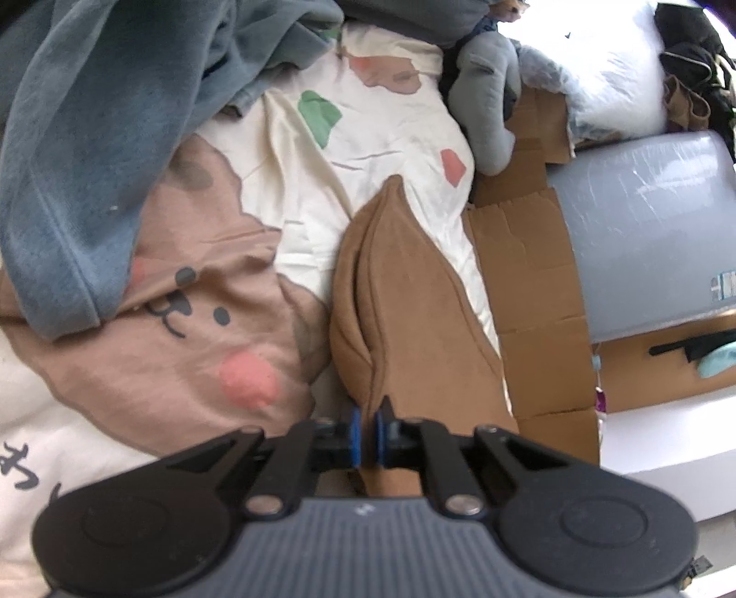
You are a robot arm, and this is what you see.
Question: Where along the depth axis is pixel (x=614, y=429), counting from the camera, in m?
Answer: 0.808 metres

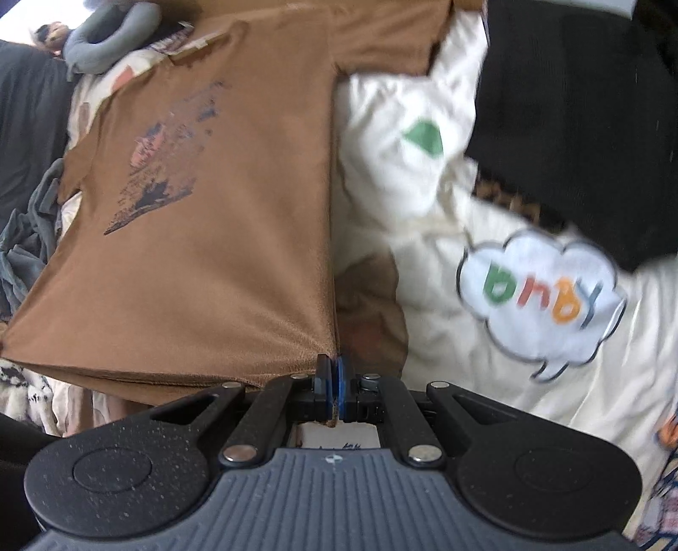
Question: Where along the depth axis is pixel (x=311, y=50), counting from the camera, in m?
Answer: 0.384 metres

